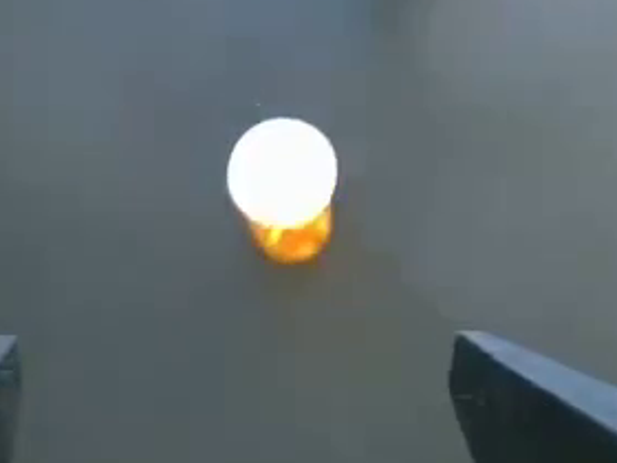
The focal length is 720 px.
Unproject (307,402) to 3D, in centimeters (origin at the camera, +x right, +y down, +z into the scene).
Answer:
(-0.2, 8.0, 34.0)

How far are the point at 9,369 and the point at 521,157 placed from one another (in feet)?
1.055

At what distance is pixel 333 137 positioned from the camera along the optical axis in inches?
15.34

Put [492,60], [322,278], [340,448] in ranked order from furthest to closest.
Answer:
[492,60] → [322,278] → [340,448]

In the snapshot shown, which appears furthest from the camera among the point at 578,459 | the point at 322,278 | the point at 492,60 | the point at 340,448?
the point at 492,60

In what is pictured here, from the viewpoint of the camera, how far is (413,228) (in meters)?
0.368

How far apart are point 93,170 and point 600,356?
0.881 ft

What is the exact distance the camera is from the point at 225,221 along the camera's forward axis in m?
0.377

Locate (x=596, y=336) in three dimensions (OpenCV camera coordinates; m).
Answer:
(0.126, 0.047, 0.344)

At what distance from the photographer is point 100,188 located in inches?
15.32

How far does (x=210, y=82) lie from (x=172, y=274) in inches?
4.53

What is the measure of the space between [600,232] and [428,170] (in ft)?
0.273

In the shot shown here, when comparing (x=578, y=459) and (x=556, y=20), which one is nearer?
(x=578, y=459)

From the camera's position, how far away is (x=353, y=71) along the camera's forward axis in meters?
0.403

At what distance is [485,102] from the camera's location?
39.0 cm

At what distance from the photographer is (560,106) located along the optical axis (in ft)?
1.269

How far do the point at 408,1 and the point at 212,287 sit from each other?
0.194 m

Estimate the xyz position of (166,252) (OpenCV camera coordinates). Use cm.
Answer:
(-7.5, 1.1, 37.3)

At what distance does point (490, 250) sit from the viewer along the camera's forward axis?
361 millimetres

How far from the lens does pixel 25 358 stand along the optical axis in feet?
1.169

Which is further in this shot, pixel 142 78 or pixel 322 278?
pixel 142 78

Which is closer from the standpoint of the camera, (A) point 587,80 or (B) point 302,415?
(B) point 302,415

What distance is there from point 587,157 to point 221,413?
0.708 ft
